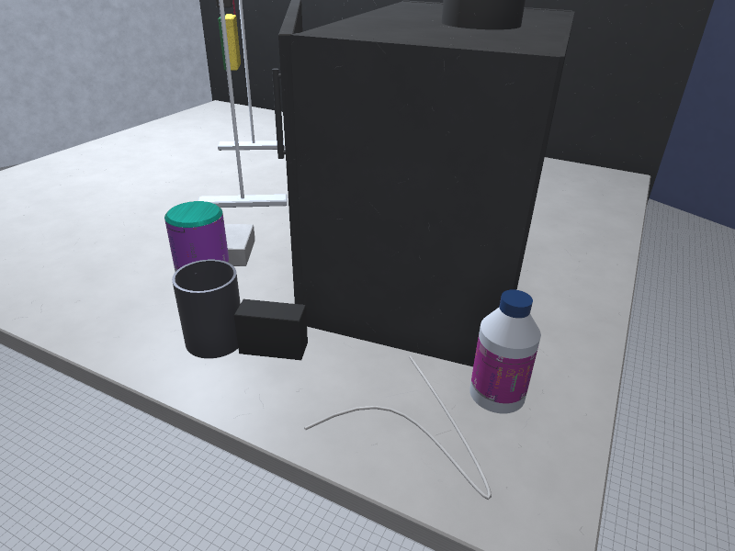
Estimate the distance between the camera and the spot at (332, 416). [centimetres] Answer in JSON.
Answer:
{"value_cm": 55.1}
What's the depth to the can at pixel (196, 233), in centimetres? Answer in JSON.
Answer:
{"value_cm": 68.3}
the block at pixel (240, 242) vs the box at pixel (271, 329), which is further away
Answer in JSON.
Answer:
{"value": "block"}
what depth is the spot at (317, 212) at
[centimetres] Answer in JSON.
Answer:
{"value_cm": 58.9}
